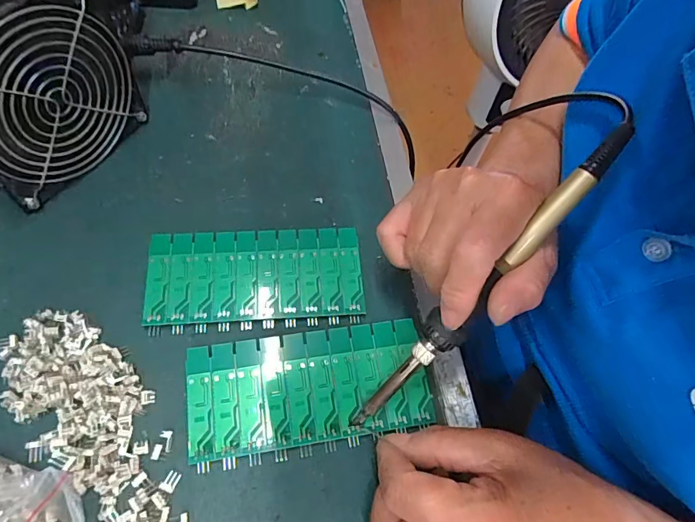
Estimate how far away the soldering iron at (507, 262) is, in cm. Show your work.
Opposite edges: (619, 125), (361, 424)
True span parallel to the image plane: about 20.7 cm
Apparent span = sqrt((619 - 361)^2 + (424 - 125)^2) = 395 px
Focal length: about 450 px
Distance = focal length * true span / apparent span = 450 * 20.7 / 395 = 23.6 cm
